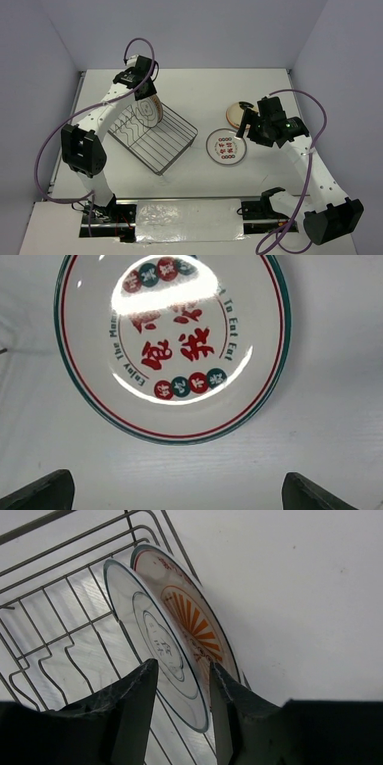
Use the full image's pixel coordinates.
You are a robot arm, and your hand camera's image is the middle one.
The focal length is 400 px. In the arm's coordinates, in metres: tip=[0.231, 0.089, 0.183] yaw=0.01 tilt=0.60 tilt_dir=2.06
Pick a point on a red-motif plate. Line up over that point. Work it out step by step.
Red-motif plate: pixel (175, 315)
Spot straight below the gripper: (246, 385)
Error right in the picture ≈ -0.055 m
Error up in the picture ≈ 0.049 m
Picture right, in the arm's axes = (cos(yaw), sin(yaw)) = (cos(0.01), sin(0.01)) = (1.000, 0.010)
Picture up, in the arm's axes = (-sin(yaw), cos(yaw)) = (-0.010, 1.000)
Move = error right * picture right + error up * picture up = -0.055 * (1.000, 0.010) + 0.049 * (-0.010, 1.000) = (-0.055, 0.048) m
Goal = tip + move = (0.231, 0.089) + (-0.055, 0.048) = (0.176, 0.137) m
Distance to move = sqrt((-0.055)^2 + 0.048^2) = 0.073 m
Lined up before moving (within 0.02 m)? 0.073 >= 0.02, so no
